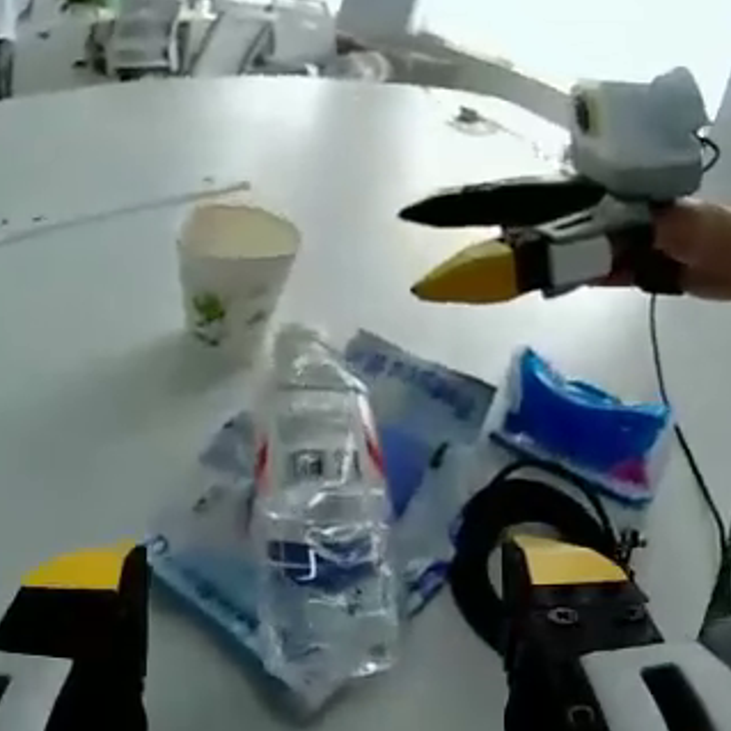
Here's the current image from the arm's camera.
What's the grasp width for the paper cup? Reply in plain English.

Approximately 2.5 inches.

Estimate the camera's range to the paper cup. Reply in plain English.

Approximately 10.4 inches.

Give an estimate of the overall length of the paper cup. Reply in plain English.

3.5 inches.

